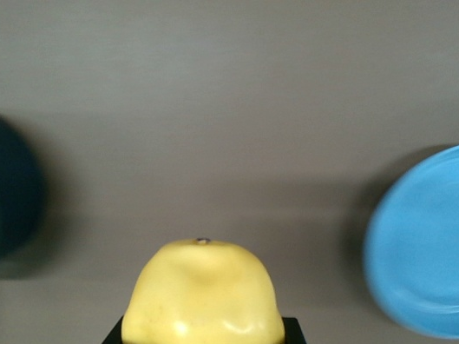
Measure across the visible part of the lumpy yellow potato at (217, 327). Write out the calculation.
Actual size ≈ 6.5 cm
Opposite edges: (122, 327), (283, 327)
Size in the image = 283 − 122 = 161 px
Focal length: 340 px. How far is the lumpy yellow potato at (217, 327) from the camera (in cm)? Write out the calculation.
Distance from the camera = focal length × actual size ÷ size in the image = 340 × 6.5 ÷ 161 = 13.7 cm
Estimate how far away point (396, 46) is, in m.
0.295
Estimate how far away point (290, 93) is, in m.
0.309
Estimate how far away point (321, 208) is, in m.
0.335
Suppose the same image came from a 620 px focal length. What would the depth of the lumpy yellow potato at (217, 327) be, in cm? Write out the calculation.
Distance from the camera = focal length × actual size ÷ size in the image = 620 × 6.5 ÷ 161 = 25.0 cm
